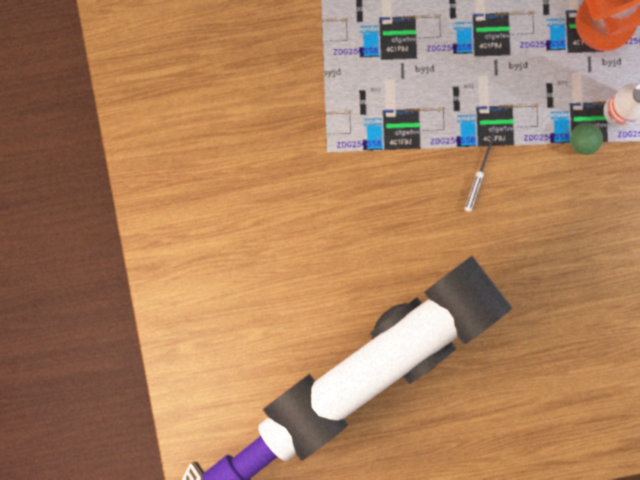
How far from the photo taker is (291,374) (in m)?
3.137

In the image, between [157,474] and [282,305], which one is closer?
[282,305]

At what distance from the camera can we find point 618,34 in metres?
3.127

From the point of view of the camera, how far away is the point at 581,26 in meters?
3.129

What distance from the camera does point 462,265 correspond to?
2.843 meters

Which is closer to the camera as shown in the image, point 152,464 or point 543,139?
point 543,139

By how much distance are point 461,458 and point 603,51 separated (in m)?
0.762

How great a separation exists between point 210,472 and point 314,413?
20.9cm

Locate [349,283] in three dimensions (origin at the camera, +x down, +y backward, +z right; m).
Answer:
(0.077, -3.144, 0.052)

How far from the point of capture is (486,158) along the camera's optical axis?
3145 millimetres

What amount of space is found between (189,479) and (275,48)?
0.774m

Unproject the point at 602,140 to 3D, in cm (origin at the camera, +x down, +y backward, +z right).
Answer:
(-17.4, -311.6, 49.3)

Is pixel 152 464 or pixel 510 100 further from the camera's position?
pixel 152 464

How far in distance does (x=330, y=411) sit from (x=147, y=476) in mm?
1078

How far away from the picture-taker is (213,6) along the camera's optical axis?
3.173 m

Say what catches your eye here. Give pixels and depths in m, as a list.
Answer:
- screwdriver (477,181): 3.138 m

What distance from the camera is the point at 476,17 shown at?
3.167 meters

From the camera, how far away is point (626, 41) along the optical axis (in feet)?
10.267
